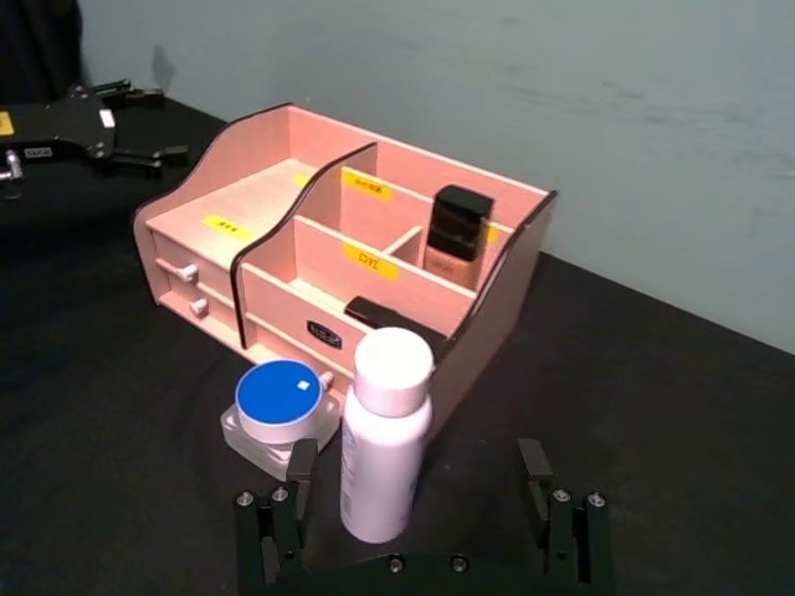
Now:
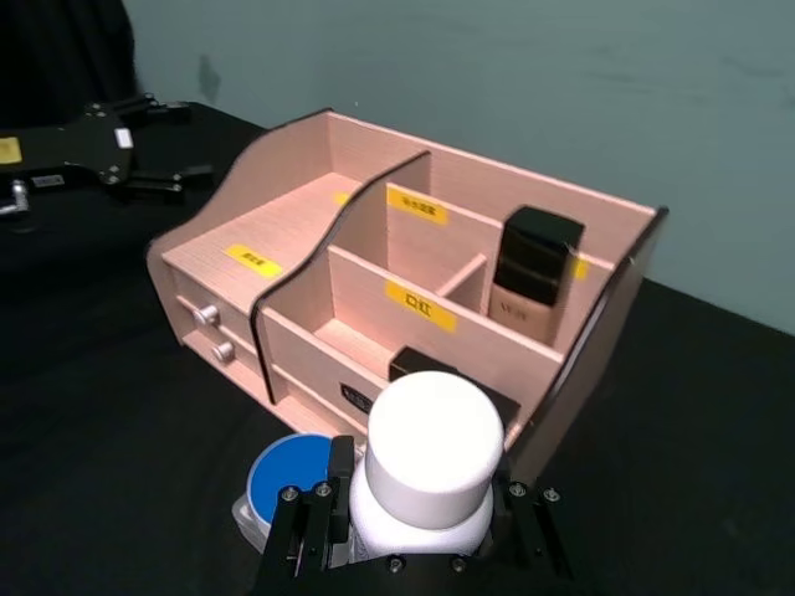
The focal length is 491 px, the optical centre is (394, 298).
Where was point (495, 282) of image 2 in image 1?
[428, 244]
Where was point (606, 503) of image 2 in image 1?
[511, 416]
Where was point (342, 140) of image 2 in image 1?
[300, 131]
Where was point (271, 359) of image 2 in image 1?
[245, 308]
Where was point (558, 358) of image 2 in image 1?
[472, 295]
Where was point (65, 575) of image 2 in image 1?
[76, 478]
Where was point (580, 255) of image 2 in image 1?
[491, 223]
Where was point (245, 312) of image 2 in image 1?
[225, 267]
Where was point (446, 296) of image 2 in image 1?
[391, 254]
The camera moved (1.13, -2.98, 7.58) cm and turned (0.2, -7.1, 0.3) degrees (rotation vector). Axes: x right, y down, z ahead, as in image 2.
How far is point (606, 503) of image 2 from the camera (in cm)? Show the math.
Same point in image 1: (511, 416)
Lens distortion: small
Corrected for the turn = (511, 416) rotated by (-0.2, 7.1, -0.3) degrees = (578, 422)
Parallax in y = 422 − 503 = -81 px
Pixels from centre = 422 − 298 = 124 px
Depth = (focal length × move down − pixels from centre × move ahead) / parallax = (491 × (-2.98) − 124 × 7.58) / (-81) = (-1463.18 − 939.92) / (-81) = -2403.1 / (-81) = 29.7 cm
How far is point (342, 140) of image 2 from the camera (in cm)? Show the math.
Same point in image 1: (300, 131)
Lens distortion: small
Corrected for the turn = (300, 131) rotated by (-0.2, 7.1, -0.3) degrees = (361, 136)
Parallax in x = 361 − 342 = 19 px
Pixels from centre = 361 − 394 = -33 px
Depth = (focal length × move right − pixels from centre × move ahead) / parallax = (491 × 1.13 − (-33) × 7.58) / 19 = (554.83 − (-250.14)) / 19 = 804.97 / 19 = 42.4 cm
